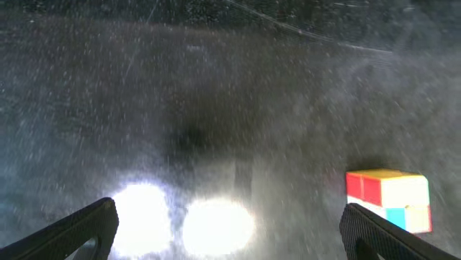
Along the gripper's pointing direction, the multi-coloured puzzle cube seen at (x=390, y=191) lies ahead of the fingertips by 9.5 cm.
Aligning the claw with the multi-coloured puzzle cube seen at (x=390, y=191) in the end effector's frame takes 14.7 cm to the right and 7.7 cm down.
